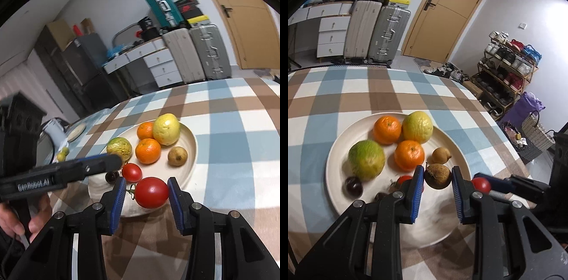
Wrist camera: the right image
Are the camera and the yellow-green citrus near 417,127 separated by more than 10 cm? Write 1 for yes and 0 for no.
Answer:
1
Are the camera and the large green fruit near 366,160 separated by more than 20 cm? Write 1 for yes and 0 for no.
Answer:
0
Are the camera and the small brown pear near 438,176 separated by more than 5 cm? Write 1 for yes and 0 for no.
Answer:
1
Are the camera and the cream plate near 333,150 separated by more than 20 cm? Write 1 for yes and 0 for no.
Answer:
0
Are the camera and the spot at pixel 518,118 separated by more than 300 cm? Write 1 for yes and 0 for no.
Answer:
0
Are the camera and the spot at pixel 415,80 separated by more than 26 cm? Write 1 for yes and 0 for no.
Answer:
1
